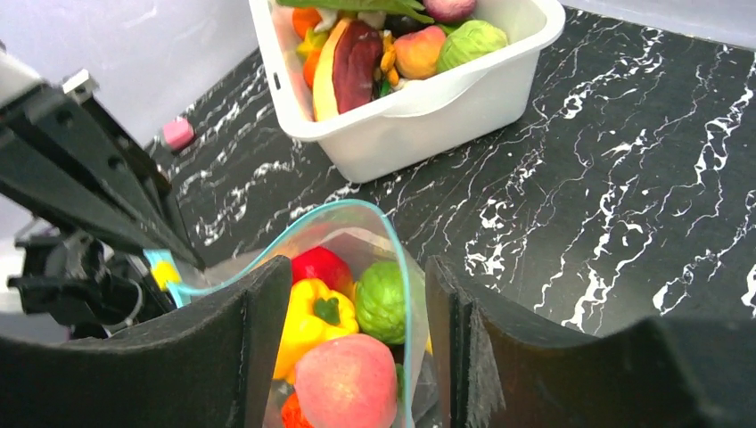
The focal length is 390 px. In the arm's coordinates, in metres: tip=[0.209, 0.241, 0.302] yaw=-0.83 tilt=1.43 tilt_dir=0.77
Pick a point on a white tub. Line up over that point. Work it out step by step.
White tub: pixel (468, 102)
Spot straight below the gripper: (437, 380)
Error right in the picture ≈ 0.072 m
Error up in the picture ≈ 0.269 m
Picture right, in the arm's axes = (cos(yaw), sin(yaw)) = (cos(-0.83), sin(-0.83)) = (0.675, -0.738)
Picture up, in the arm's axes = (-sin(yaw), cos(yaw)) = (0.738, 0.675)
Move = error right × picture right + error up × picture up = 0.072 × (0.675, -0.738) + 0.269 × (0.738, 0.675) = (0.247, 0.128) m
New position = tip + move = (0.209, 0.241) + (0.247, 0.128) = (0.456, 0.369) m
Length of the move = √(0.247² + 0.128²) = 0.278 m
Already lined up (within 0.02 m)? 0.278 ≥ 0.02, so no
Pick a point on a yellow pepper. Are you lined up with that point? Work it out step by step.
Yellow pepper: pixel (321, 318)
Spot straight below the gripper: (437, 380)
Error right in the picture ≈ -0.071 m
Error up in the picture ≈ 0.027 m
Picture right, in the arm's axes = (cos(yaw), sin(yaw)) = (cos(-0.83), sin(-0.83)) = (0.675, -0.738)
Picture up, in the arm's axes = (-sin(yaw), cos(yaw)) = (0.738, 0.675)
Move = error right × picture right + error up × picture up = -0.071 × (0.675, -0.738) + 0.027 × (0.738, 0.675) = (-0.028, 0.071) m
New position = tip + move = (0.209, 0.241) + (-0.028, 0.071) = (0.181, 0.312) m
Length of the move = √((-0.028)² + 0.071²) = 0.076 m
Lined up (within 0.02 m)? 0.076 ≥ 0.02, so no
